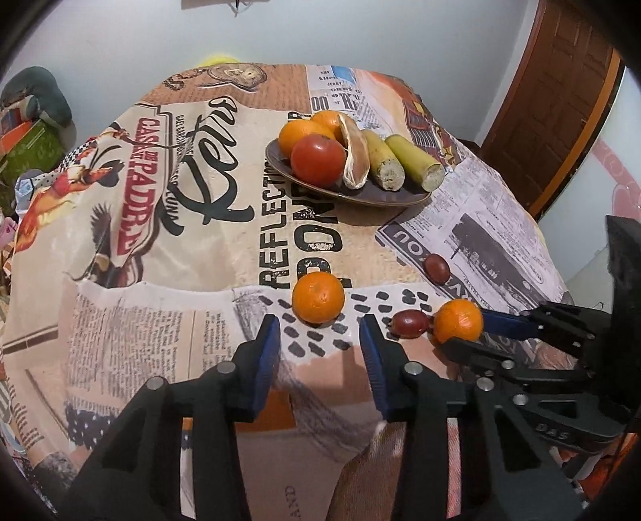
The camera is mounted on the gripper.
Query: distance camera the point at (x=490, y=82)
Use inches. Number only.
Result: 48.6
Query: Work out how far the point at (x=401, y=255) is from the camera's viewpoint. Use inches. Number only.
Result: 8.2
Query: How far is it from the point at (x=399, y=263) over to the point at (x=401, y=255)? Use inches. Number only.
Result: 0.4
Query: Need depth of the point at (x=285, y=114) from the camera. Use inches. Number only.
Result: 13.9
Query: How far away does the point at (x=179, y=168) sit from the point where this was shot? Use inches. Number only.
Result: 8.4
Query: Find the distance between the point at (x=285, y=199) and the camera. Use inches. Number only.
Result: 8.9
